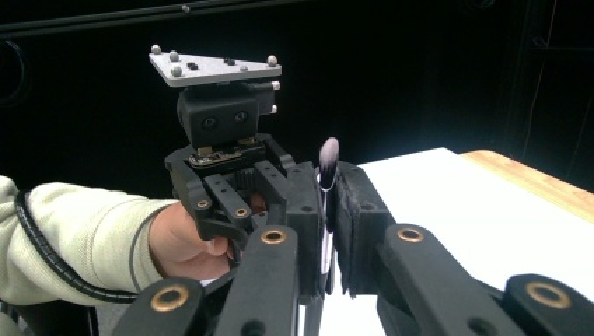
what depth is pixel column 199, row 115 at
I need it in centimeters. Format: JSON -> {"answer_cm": 18.1}
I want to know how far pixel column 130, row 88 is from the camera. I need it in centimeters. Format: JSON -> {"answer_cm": 110.6}
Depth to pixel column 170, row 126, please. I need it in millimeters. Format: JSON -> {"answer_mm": 1184}
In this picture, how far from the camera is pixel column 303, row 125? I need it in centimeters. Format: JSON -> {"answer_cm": 128.0}
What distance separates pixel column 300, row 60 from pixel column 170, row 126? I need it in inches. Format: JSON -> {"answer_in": 22.3}
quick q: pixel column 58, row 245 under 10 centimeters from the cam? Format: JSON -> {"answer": false}
